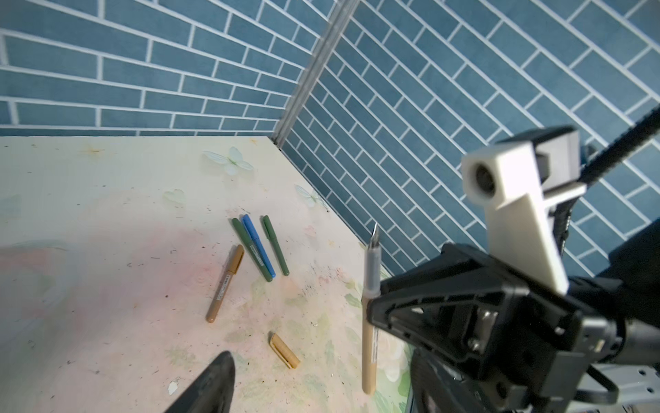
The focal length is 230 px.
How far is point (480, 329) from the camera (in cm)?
13.6
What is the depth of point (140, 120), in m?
0.440
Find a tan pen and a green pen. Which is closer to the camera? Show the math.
Tan pen: pixel (232, 268), depth ~ 39.0 cm
Green pen: pixel (248, 243), depth ~ 44.5 cm
Depths: 39.0 < 44.5
Closer: tan pen
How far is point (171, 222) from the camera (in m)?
0.386
